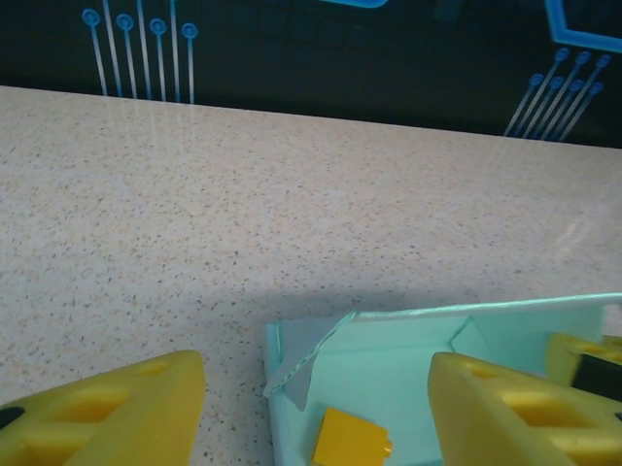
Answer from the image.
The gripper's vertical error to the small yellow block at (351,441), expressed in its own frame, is 13.2 centimetres down.
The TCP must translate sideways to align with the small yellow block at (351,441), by 2.1 centimetres right.
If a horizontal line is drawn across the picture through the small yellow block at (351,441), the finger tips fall above it.
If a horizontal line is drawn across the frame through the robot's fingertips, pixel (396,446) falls below it.
